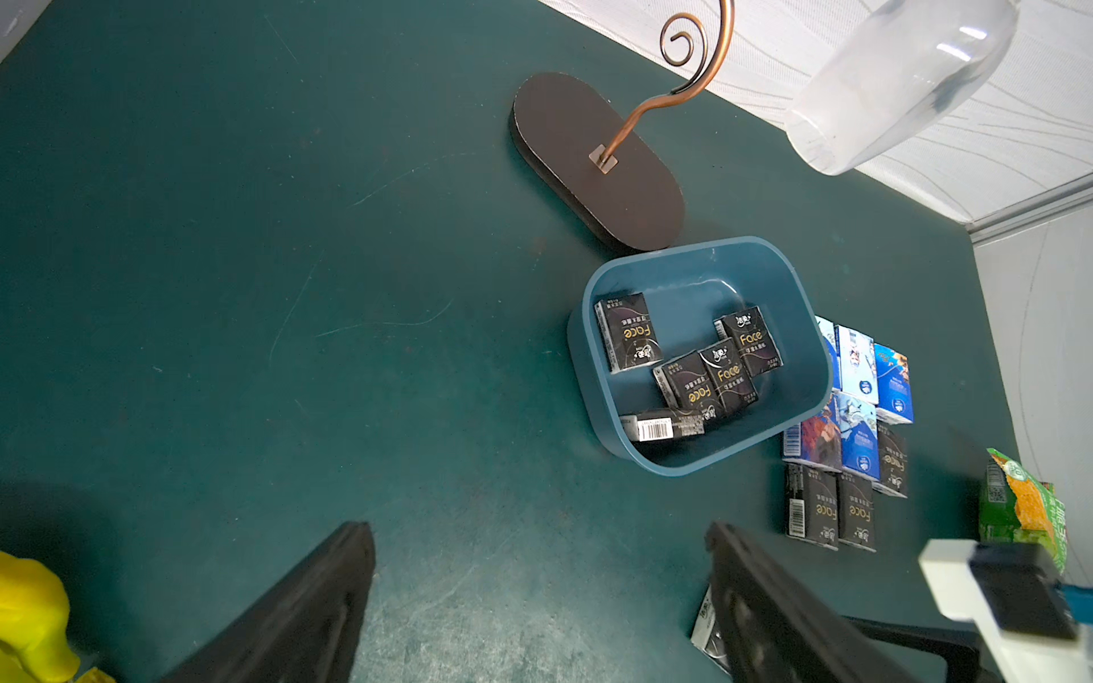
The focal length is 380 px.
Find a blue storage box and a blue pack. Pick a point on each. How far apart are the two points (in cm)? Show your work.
Blue storage box: pixel (703, 280), depth ≈ 40.2 cm
Blue pack: pixel (894, 375), depth ≈ 42.8 cm
Difference across the image ≈ 24.5 cm
Depth difference = 42.8 − 40.2 = 2.6 cm
Total distance = √(difference across the image² + depth difference²) = √(24.5² + 2.6²) = 24.6 cm
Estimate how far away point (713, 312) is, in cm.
39.8
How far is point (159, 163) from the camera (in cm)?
28.2
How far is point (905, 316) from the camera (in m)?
0.499
